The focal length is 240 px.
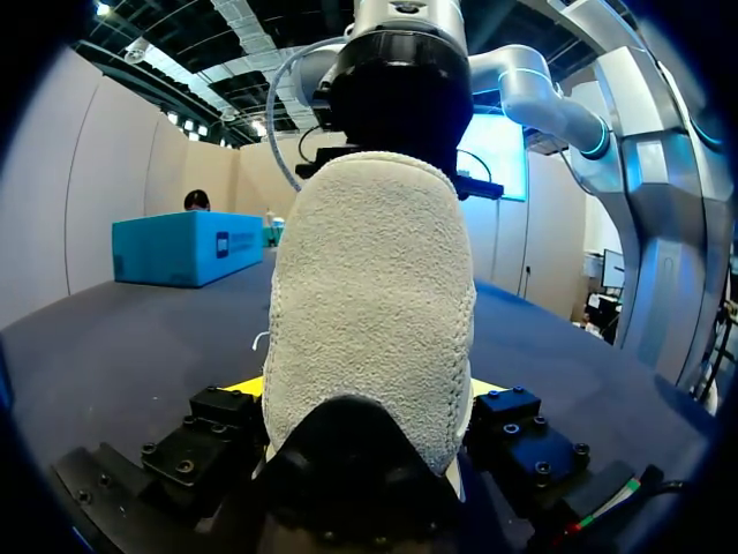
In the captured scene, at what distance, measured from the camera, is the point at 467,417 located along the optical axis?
2.43 inches

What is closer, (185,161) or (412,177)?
(412,177)

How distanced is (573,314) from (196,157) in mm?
4488

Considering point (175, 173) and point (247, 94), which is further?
point (247, 94)

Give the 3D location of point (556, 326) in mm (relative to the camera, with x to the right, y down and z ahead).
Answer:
(291, 67, 288)

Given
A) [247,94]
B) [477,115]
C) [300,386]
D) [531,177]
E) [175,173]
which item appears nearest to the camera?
[300,386]

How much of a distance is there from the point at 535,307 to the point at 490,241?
1.909 m

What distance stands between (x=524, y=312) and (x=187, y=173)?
9.004ft

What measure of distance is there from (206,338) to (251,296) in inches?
6.29

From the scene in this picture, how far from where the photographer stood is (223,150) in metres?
2.144

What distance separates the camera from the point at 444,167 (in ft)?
0.427

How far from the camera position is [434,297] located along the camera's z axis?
5.9 cm

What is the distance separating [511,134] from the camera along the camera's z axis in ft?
4.173

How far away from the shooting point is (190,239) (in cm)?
34.7

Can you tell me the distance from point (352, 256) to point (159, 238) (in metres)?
0.492

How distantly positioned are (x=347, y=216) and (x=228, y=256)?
52.7cm

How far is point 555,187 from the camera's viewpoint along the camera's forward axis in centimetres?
187.4

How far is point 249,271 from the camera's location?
0.550m

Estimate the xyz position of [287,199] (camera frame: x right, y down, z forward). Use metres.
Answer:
(-0.831, -0.873, 2.359)

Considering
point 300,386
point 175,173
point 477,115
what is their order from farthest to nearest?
point 175,173, point 477,115, point 300,386

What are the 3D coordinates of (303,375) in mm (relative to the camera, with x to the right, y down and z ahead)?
(-16, 23, 56)

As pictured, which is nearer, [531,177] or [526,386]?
[526,386]

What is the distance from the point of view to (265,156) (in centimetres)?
231.0
